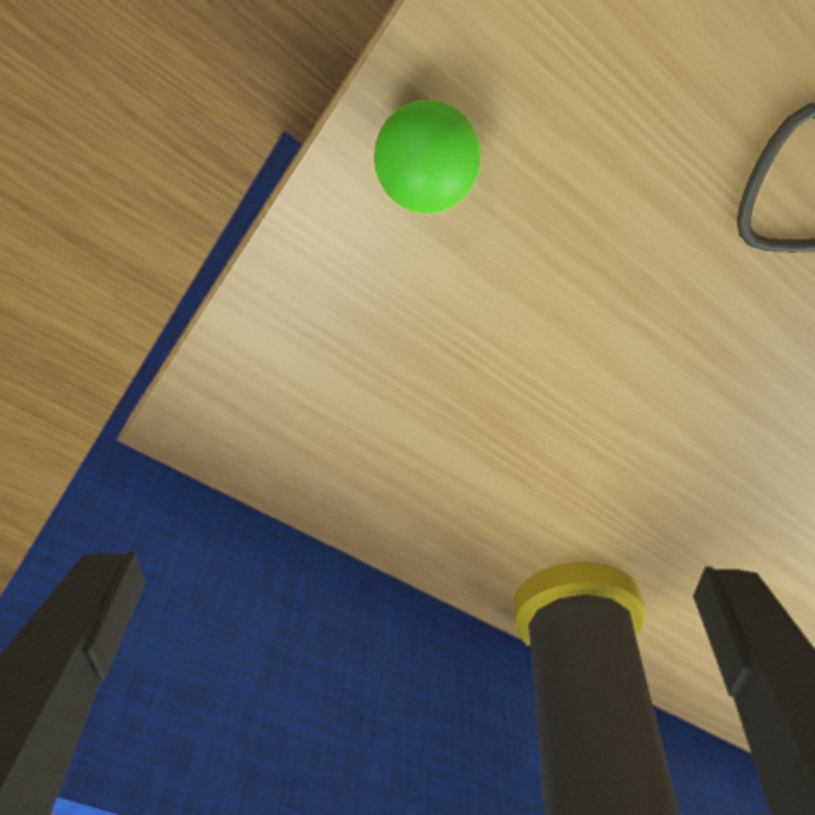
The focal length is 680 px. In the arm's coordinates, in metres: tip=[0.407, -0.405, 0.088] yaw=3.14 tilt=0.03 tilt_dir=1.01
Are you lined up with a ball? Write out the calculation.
Ball: at (427, 157)
Spot straight below the gripper: (435, 189)
Error right in the picture ≈ -0.003 m
Error up in the picture ≈ 0.012 m
Picture right, in the arm's axes = (cos(yaw), sin(yaw)) = (cos(3.14), sin(3.14)) = (-1.000, 0.002)
Picture up, in the arm's axes = (-sin(yaw), cos(yaw)) = (-0.002, -1.000)
Move = error right × picture right + error up × picture up = -0.003 × (-1.000, 0.002) + 0.012 × (-0.002, -1.000) = (0.003, -0.012) m
Target = tip + move = (0.407, -0.405) + (0.003, -0.012) = (0.410, -0.417) m
Distance to move = √(0.003² + (-0.012)²) = 0.012 m
Lined up (within 0.02 m)? 0.012 < 0.02, so yes
